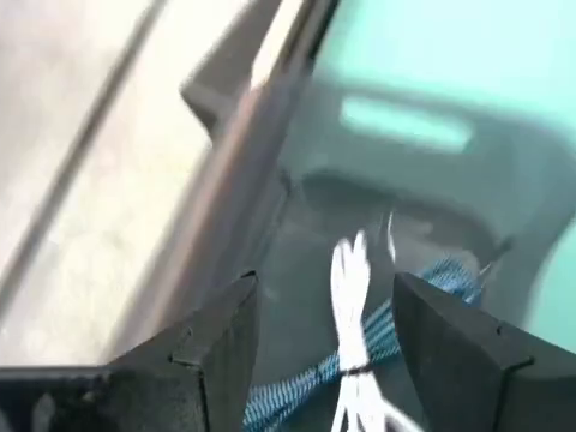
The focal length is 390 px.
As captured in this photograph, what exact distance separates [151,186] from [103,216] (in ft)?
0.615

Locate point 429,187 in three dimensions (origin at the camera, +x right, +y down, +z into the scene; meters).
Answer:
(0.079, -0.016, 0.216)

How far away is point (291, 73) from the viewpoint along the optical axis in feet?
0.851

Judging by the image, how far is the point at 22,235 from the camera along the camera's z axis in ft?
4.320

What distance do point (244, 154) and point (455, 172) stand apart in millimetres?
126

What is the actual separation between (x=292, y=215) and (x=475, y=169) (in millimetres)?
106

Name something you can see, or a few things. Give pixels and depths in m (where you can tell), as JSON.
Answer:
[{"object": "white USB-C cable", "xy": [351, 301]}, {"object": "bin", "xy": [529, 156], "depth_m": 0.209}, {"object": "blue braided cable", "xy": [387, 330]}]

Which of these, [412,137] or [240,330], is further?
[412,137]

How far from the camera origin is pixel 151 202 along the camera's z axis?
1225mm

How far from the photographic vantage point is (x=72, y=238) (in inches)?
49.64

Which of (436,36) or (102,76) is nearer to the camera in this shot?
(436,36)

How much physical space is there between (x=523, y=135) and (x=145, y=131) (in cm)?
128.7

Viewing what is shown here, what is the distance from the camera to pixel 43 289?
4.025ft

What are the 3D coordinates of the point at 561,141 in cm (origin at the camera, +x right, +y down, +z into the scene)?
(14.9, -4.1, 20.8)

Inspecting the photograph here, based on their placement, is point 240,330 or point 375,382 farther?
point 375,382

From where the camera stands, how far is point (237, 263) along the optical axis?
0.744ft

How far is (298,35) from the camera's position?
266mm

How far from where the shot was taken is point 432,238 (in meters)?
0.206
